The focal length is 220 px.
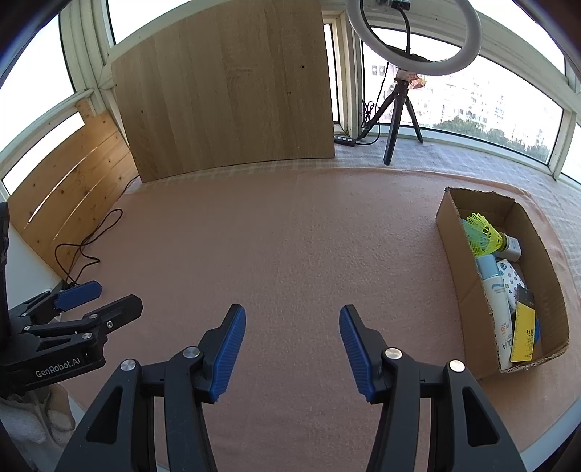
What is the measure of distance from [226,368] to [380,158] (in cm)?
49.0

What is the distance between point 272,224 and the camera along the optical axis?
346 millimetres

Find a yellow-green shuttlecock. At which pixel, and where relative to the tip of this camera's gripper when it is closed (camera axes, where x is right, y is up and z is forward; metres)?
(480, 234), offset (0.254, 0.060, 0.092)

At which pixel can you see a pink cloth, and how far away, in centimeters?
(290, 236), 32.5 centimeters

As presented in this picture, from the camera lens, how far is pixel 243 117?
0.412 metres

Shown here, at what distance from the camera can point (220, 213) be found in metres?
0.383

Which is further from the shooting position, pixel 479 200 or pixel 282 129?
pixel 282 129

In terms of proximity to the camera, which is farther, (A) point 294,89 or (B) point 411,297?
(A) point 294,89

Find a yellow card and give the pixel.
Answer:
(522, 336)

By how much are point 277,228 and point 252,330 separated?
158 millimetres

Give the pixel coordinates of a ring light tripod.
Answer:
(399, 105)

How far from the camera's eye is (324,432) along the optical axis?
16.4cm

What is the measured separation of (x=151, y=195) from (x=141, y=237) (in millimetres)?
168

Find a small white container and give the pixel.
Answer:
[512, 247]

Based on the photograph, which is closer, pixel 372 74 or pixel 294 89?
pixel 294 89

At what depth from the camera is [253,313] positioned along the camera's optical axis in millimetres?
258

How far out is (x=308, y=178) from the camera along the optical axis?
410mm

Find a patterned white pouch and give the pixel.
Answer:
(510, 276)

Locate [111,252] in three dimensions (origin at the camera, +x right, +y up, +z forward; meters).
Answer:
(-0.394, 0.000, 0.375)

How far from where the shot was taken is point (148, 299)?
0.289 metres

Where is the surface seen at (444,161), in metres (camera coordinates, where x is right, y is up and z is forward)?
(0.367, 0.218, 0.415)

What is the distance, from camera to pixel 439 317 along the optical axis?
21.5cm

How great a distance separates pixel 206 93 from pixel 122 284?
1.398 feet
